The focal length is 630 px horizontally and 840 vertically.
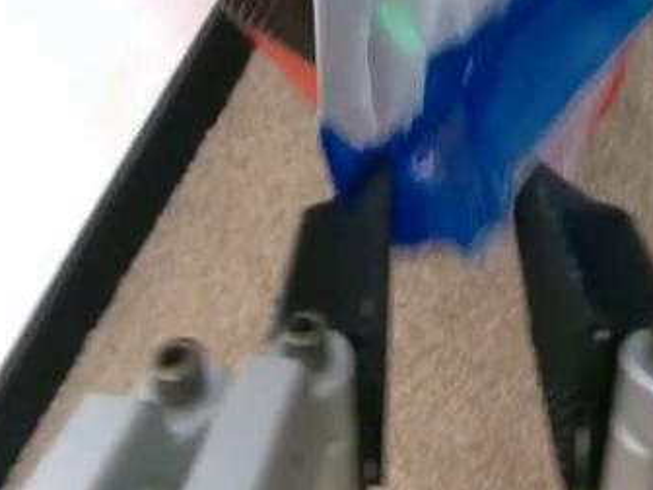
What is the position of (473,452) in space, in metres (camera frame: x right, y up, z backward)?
(0.084, -0.088, -0.354)

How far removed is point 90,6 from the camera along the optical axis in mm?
456

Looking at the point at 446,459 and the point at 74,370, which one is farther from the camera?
the point at 74,370

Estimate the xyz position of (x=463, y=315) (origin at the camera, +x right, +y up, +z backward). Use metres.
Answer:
(0.085, -0.033, -0.383)

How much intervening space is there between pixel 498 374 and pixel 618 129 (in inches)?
5.12

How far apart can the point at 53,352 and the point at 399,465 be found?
0.304m

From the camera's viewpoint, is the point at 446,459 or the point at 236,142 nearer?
the point at 446,459

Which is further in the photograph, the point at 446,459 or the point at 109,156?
the point at 109,156

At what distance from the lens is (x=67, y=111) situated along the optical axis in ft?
1.554

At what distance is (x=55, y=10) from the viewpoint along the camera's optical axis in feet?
1.454

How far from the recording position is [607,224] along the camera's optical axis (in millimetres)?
108

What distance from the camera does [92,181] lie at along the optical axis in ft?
1.659

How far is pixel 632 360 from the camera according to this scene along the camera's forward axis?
8.5 cm

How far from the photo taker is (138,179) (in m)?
0.525

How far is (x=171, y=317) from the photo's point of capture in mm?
511

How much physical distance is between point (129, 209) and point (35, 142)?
0.082 metres

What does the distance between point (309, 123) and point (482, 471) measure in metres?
0.247

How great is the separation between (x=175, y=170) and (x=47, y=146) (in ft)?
0.329

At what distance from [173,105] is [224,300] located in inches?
5.01

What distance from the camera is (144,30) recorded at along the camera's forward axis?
1.598ft

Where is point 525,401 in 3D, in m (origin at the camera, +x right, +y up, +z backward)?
(0.112, -0.066, -0.347)
